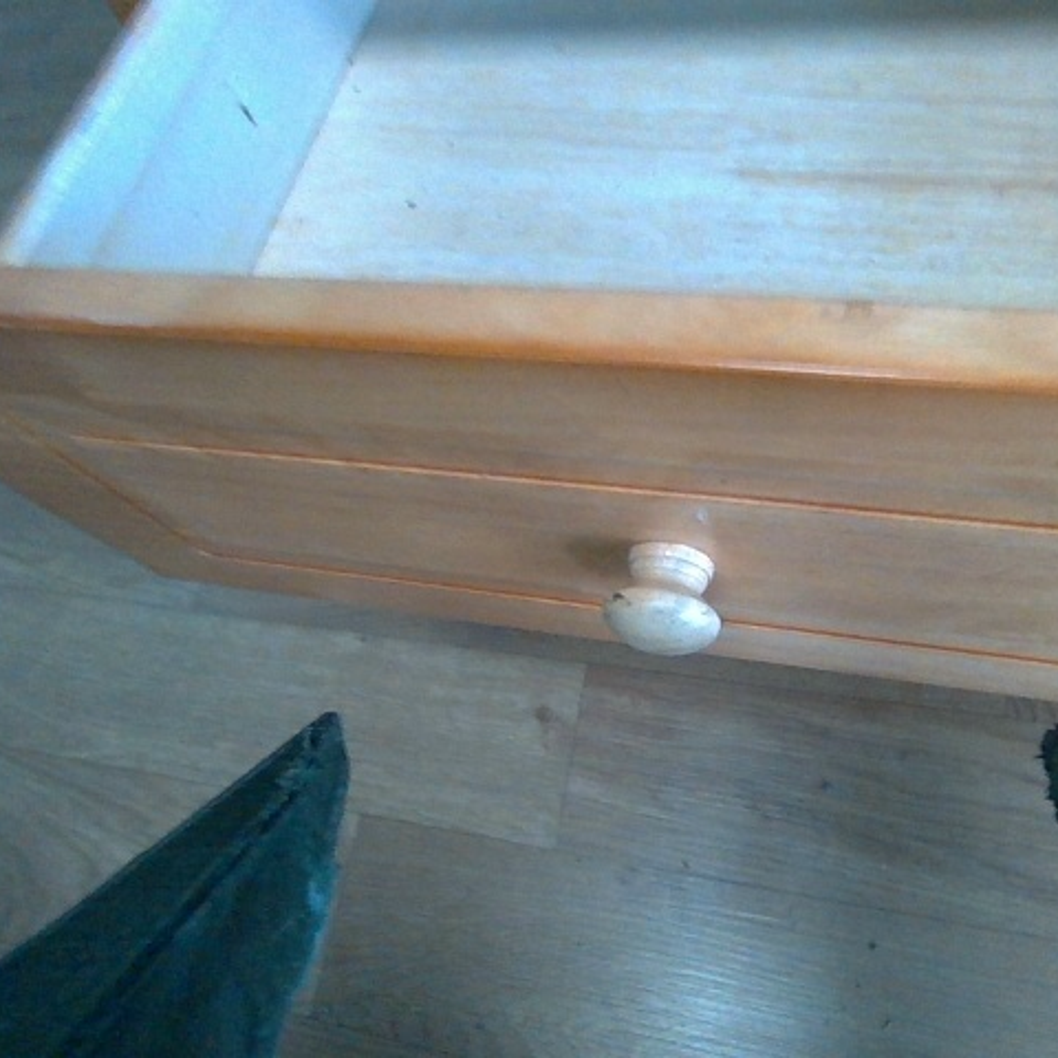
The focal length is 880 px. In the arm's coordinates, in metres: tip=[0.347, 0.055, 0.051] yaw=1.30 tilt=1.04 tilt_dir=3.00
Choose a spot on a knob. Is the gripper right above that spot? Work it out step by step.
Knob: at (666, 598)
Going straight down, the gripper lands at: (775, 961)
Offset right in the image: about -0.010 m
Offset up in the image: about 0.046 m
Image right, in the arm's axes = (cos(yaw), sin(yaw)) = (cos(1.30), sin(1.30)) = (0.267, 0.964)
Image up, in the arm's axes = (-sin(yaw), cos(yaw)) = (-0.964, 0.267)
Move = offset right * image right + offset up * image up = -0.010 * (0.267, 0.964) + 0.046 * (-0.964, 0.267) = (-0.047, 0.003) m
Target = tip + move = (0.347, 0.055) + (-0.047, 0.003) = (0.300, 0.058) m
Length of the move = sqrt((-0.047)^2 + 0.003^2) = 0.047 m
Lined up (within 0.02 m)? 0.047 >= 0.02, so no
